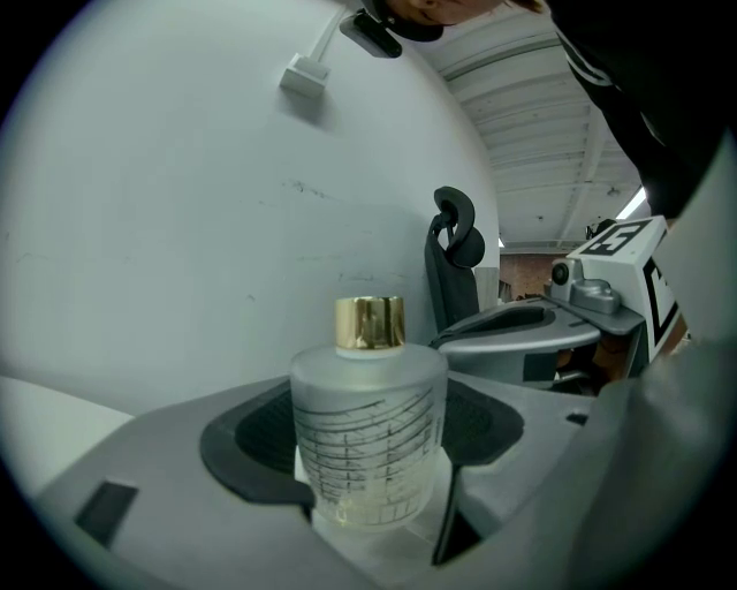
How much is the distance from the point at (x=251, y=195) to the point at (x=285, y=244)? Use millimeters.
83
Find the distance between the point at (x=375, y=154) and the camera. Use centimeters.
33.5
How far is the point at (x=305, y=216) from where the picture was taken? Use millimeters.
246
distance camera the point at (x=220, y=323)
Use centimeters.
17.6
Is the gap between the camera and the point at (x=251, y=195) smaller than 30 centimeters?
yep
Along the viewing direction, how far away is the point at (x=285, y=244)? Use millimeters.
229
